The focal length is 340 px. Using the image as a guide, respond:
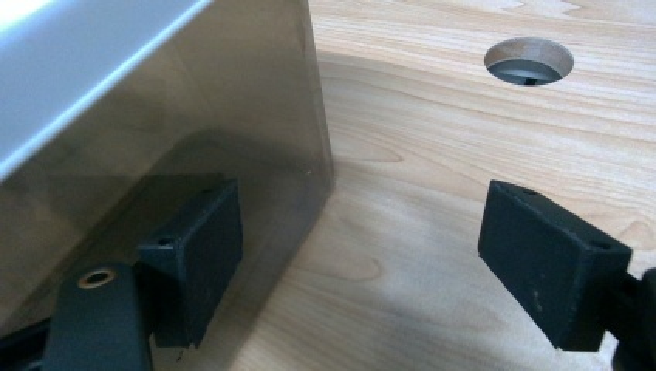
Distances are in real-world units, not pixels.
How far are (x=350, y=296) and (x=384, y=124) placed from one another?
10.5 centimetres

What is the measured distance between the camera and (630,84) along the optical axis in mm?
184

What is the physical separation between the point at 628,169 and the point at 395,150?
109mm

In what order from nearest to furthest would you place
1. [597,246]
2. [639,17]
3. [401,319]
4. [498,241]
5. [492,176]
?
[597,246] < [498,241] < [401,319] < [492,176] < [639,17]

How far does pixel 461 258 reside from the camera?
147 millimetres

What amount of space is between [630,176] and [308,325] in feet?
0.528

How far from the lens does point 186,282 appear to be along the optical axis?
65mm

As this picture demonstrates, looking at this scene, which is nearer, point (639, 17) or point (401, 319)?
point (401, 319)

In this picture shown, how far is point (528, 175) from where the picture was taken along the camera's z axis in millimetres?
164

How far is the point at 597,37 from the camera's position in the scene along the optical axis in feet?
0.691

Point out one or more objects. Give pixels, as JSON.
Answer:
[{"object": "wall", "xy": [192, 125]}]

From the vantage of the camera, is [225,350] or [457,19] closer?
[225,350]

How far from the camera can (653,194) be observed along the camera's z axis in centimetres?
14.7

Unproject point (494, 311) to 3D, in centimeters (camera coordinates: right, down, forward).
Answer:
(6.6, 5.0, 13.2)

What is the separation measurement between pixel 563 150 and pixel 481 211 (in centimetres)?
5.6

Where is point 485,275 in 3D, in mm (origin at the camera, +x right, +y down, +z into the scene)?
(66, 38, 141)

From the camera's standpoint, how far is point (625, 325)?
61mm

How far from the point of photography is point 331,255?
0.525 ft
